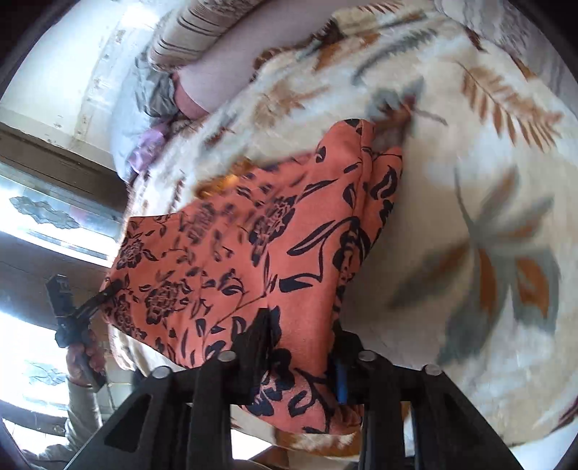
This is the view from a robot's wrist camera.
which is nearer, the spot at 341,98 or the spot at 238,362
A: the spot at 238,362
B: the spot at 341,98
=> A: the spot at 238,362
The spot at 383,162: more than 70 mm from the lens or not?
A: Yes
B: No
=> A: Yes
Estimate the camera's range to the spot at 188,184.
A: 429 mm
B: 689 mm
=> A: 429 mm
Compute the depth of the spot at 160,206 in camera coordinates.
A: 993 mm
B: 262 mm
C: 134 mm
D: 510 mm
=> D: 510 mm
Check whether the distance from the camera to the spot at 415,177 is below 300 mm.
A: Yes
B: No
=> A: Yes
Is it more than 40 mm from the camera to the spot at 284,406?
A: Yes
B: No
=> A: Yes
